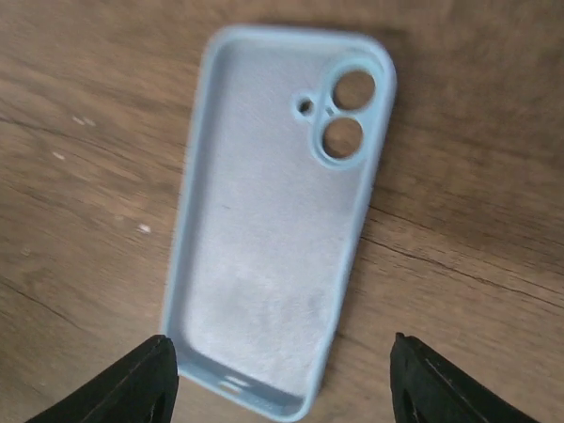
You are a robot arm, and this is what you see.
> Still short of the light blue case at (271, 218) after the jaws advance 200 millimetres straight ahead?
nope
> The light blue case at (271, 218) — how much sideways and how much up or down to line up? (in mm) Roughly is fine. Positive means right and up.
[-6, 9]
